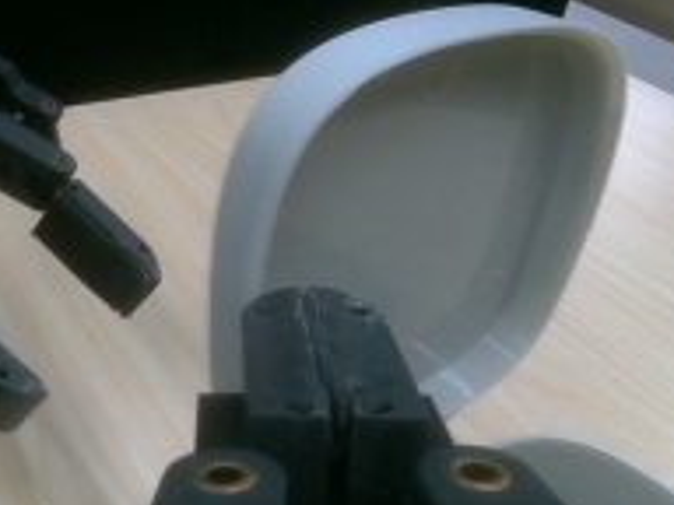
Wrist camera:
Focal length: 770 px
Measure the straight-line distance from the point at [142, 341] to the point at [1, 247]. Use centimetres.
9.2
please estimate depth for the point at [454, 426]
Use centimetres.
29.2
Which has more distance from the camera: the point at [661, 1] or the point at [142, 341]?
point at [661, 1]
